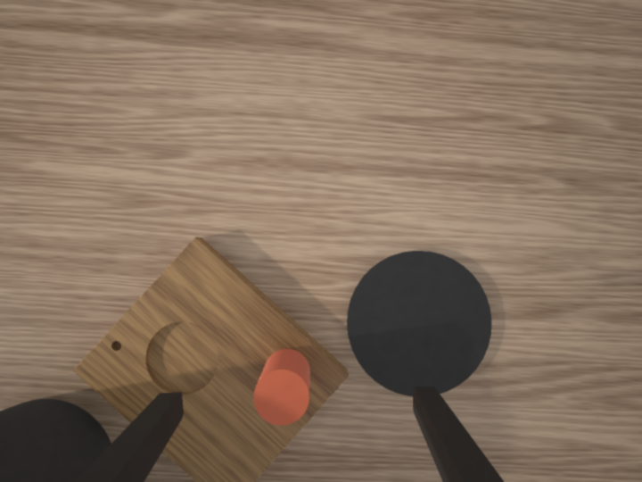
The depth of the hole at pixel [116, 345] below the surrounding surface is 4 mm.
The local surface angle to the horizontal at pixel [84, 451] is 83 deg.
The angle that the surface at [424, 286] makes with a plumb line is 90 deg.
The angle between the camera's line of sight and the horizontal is 88 deg.
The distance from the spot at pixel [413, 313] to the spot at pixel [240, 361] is 103 mm.
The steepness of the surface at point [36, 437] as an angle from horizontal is 84 deg.
